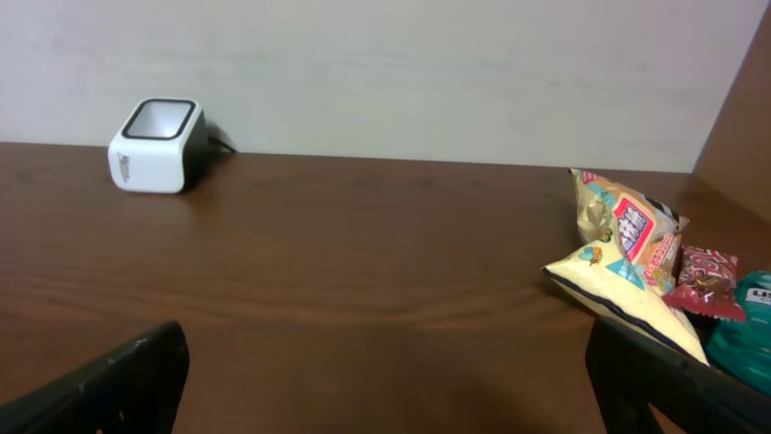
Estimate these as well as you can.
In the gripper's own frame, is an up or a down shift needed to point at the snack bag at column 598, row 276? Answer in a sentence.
In gripper coordinates, pointing straight at the snack bag at column 598, row 276 requires the gripper to move down.
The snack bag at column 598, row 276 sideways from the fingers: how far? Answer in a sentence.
The horizontal offset in the image from the tool tip to the snack bag at column 598, row 276 is 173 millimeters to the right.
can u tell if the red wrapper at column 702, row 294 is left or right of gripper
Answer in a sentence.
To reach the red wrapper at column 702, row 294, the hand has to go right.
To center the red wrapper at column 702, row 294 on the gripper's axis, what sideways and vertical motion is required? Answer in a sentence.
In the gripper's frame, pointing the fingers straight at the red wrapper at column 702, row 294 calls for a shift of 263 millimeters to the right and 121 millimeters down.
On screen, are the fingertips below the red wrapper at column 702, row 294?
Yes.
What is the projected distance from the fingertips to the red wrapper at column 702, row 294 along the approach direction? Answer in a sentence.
The axial distance from the jaws to the red wrapper at column 702, row 294 is 193 millimeters.
